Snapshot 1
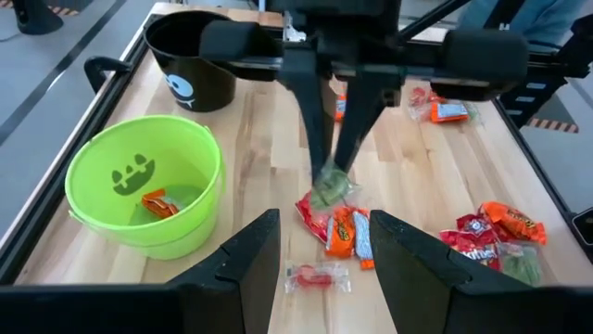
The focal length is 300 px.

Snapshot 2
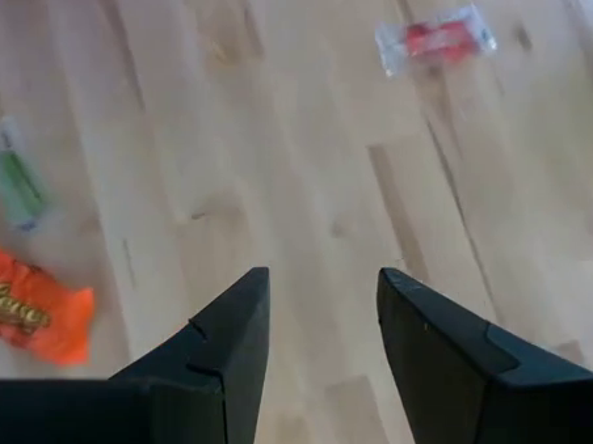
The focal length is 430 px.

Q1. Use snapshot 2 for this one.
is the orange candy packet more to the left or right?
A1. left

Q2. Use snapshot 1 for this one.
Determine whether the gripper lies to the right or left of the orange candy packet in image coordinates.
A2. left

